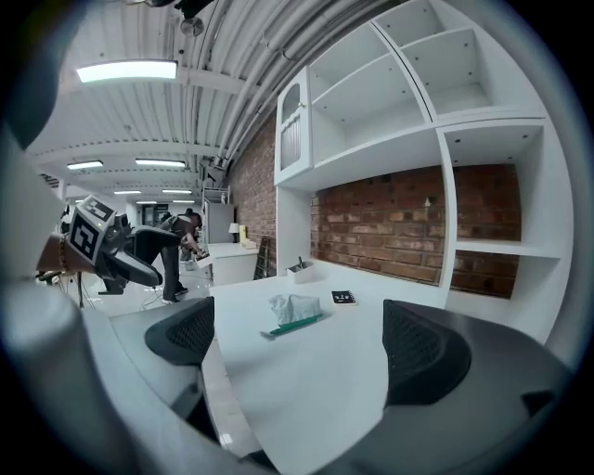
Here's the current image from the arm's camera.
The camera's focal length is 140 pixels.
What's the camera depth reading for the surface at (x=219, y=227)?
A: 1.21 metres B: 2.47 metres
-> B
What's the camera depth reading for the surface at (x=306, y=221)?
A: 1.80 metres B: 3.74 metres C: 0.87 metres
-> C
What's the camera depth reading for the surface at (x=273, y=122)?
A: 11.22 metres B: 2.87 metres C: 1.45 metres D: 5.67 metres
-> C
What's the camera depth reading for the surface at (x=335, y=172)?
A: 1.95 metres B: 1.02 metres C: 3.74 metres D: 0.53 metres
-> D
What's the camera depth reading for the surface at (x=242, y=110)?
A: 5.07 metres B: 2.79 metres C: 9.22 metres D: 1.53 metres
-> D
